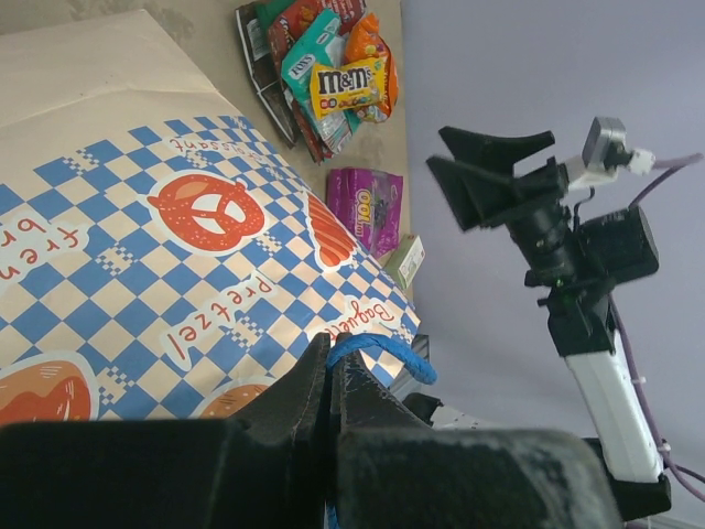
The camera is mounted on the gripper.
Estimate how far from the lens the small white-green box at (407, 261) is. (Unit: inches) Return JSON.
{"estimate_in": 33.0}

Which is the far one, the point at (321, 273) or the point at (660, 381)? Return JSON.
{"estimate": "point at (660, 381)"}

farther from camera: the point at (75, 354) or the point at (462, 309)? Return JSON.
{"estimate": "point at (462, 309)"}

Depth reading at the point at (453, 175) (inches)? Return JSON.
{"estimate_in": 16.3}

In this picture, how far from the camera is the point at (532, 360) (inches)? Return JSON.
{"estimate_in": 34.7}

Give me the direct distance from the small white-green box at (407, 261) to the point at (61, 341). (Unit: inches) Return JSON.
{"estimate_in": 27.9}

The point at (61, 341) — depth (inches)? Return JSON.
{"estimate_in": 6.4}

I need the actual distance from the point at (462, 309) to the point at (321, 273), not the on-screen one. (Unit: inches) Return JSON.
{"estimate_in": 29.8}

